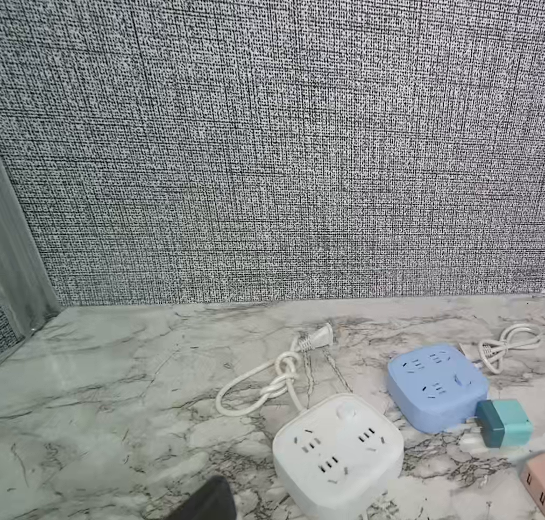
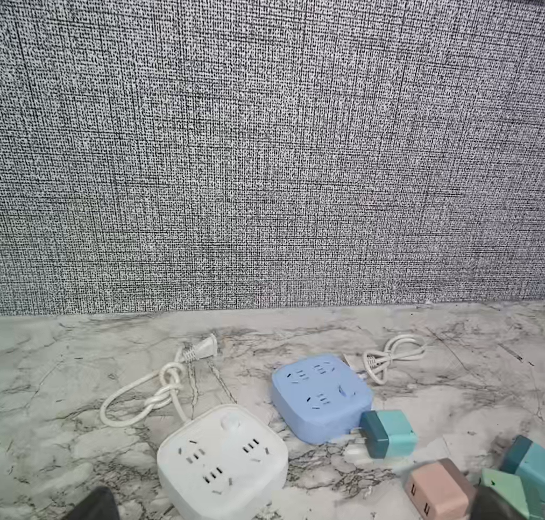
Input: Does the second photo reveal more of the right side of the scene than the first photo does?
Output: yes
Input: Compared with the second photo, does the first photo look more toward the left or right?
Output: left
